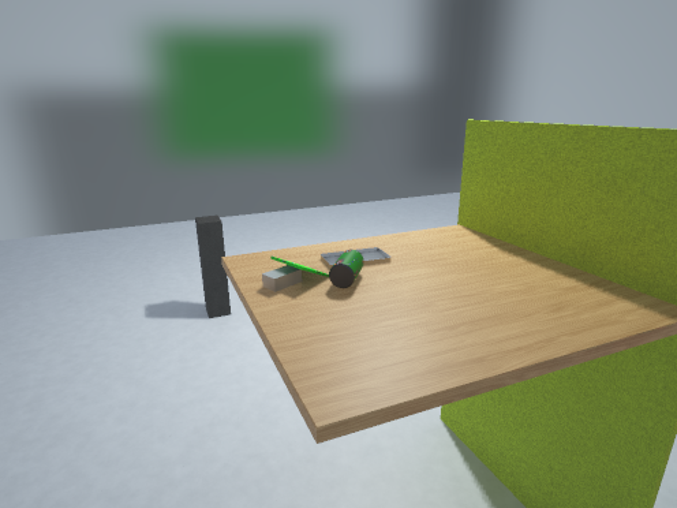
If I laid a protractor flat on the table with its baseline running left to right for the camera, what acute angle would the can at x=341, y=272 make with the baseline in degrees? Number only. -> 75
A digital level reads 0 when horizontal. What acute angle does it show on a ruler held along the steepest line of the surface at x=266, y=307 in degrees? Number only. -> 0
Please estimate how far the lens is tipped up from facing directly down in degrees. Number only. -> 71
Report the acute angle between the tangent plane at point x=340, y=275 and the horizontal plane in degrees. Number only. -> 90
